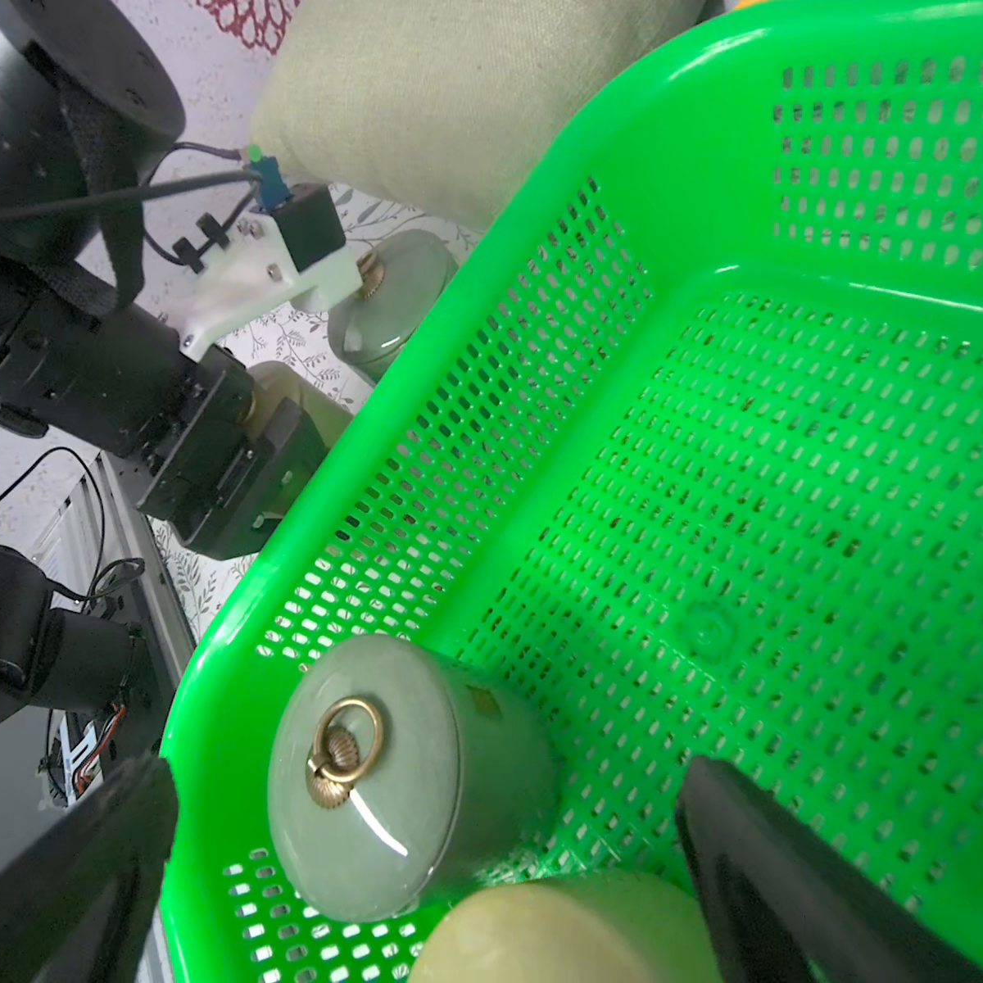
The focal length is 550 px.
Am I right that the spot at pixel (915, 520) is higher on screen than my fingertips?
Yes

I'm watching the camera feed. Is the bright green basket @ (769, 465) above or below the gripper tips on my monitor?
Above

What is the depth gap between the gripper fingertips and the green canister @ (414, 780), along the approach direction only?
4.6 cm

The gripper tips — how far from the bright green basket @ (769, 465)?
20.4 cm

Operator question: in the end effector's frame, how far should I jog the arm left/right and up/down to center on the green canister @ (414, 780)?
Left by 0.5 cm; down by 5.8 cm

